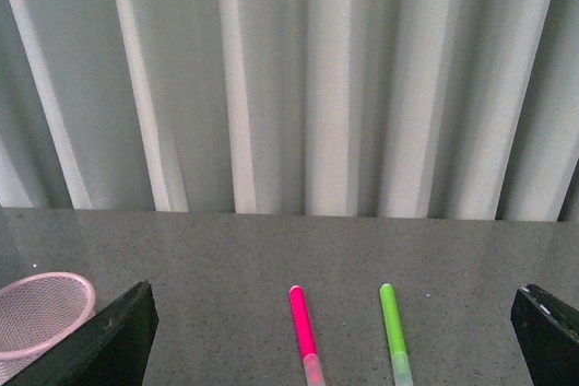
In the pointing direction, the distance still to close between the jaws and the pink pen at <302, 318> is 9.9 in.
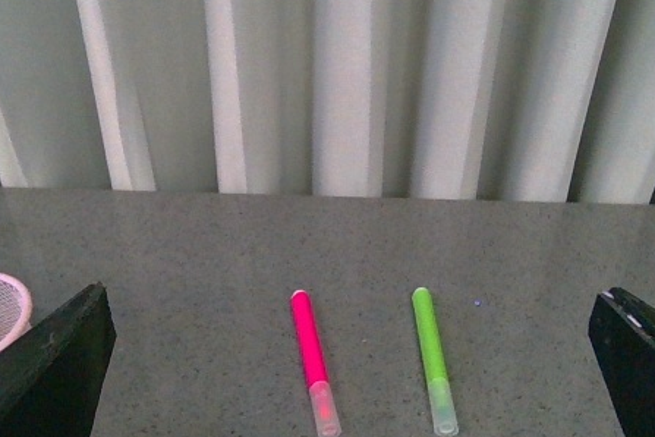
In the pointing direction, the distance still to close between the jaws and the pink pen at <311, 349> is 9.2 in.
